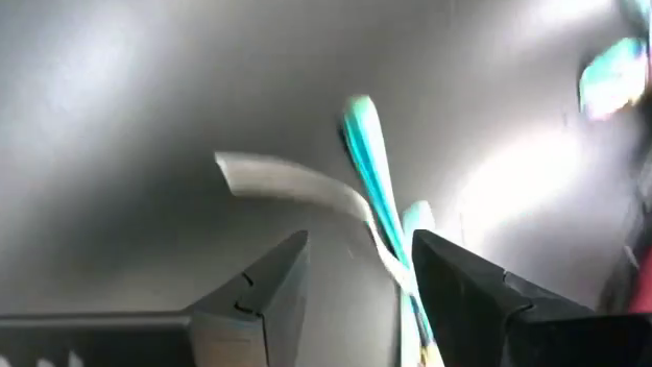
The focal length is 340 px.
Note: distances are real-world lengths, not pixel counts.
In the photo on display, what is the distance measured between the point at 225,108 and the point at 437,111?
107 mm

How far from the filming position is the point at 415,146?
0.564ft

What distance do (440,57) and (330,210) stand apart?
0.099m

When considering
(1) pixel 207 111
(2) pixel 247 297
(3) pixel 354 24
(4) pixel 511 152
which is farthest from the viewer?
(4) pixel 511 152

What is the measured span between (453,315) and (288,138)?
9.5cm

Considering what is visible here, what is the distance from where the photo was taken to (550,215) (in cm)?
22.5

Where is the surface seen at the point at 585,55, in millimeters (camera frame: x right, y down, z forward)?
(179, -88, 228)

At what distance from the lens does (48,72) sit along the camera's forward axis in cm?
10.9

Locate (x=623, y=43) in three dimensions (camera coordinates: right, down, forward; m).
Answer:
(0.218, -0.103, 0.243)

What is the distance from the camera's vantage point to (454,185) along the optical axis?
18.5 cm

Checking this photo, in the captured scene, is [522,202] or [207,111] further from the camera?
[522,202]

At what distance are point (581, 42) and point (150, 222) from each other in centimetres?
28.1

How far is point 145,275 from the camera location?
0.409 ft

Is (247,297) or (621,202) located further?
(621,202)

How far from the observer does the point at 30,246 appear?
0.110m

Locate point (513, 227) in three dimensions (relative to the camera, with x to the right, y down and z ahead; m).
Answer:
(0.118, 0.028, 0.209)

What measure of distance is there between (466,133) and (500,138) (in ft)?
0.091

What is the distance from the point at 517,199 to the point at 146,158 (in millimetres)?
206

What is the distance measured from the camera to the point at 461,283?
0.073 m

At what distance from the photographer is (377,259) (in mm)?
167

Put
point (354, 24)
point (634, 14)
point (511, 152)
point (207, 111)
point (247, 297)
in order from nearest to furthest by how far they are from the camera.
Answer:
point (247, 297) < point (207, 111) < point (354, 24) < point (511, 152) < point (634, 14)

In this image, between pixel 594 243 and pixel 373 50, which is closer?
pixel 373 50

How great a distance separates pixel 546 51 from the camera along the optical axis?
0.691 feet
